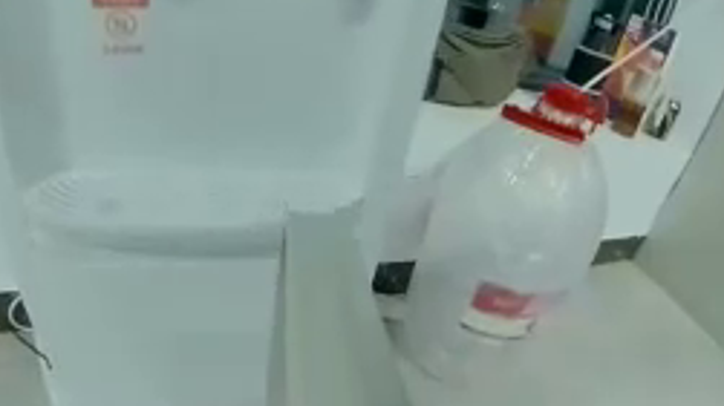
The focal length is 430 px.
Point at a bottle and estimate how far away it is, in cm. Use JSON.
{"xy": [520, 200], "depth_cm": 54.7}
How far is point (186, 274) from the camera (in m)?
0.33
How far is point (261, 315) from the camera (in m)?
0.37
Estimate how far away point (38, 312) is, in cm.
31.3
